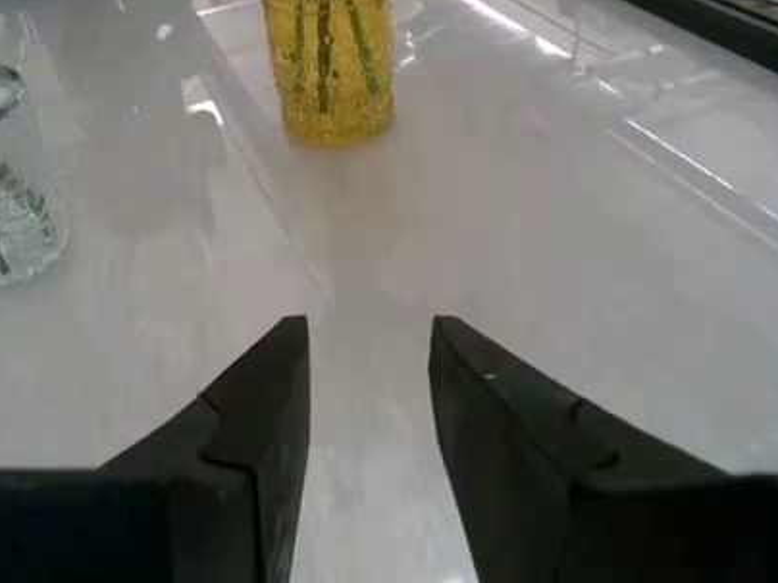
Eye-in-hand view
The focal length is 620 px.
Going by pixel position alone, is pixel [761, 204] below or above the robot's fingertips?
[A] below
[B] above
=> [B]
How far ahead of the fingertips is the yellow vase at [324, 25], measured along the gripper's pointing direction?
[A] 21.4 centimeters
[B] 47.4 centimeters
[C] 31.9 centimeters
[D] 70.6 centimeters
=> [A]
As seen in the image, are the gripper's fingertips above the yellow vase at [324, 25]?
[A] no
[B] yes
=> [A]
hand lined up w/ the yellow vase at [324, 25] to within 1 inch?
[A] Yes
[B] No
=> [B]
